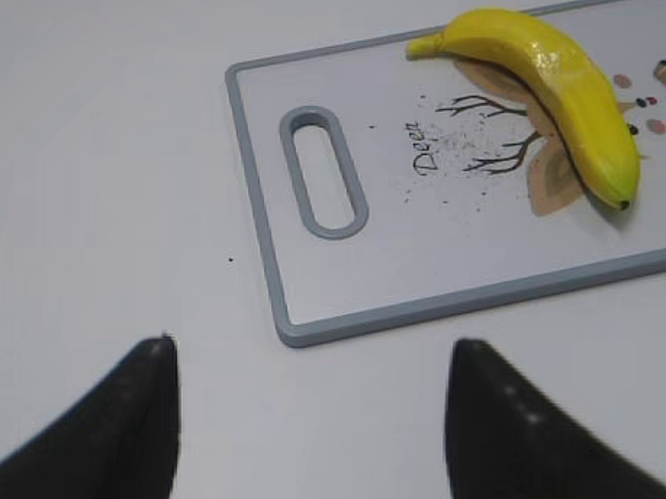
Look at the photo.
Looking at this photo, would you say the surface at column 2, row 424 is nearer to the camera than the surface at column 77, row 184? Yes or no?

yes

Compared with the surface at column 174, row 498, is the surface at column 286, row 50 closer to the camera? Yes or no?

no

Taking the surface at column 42, row 460 as the closer one, how much farther is the surface at column 286, row 125, in inches? Just the number.

15.0

Estimate the camera's range to the surface at column 247, row 219. Answer in inches. Just the number.

16.8

how far between the surface at column 286, row 50 and the surface at column 286, row 125
Answer in inches. Just the number.

3.3

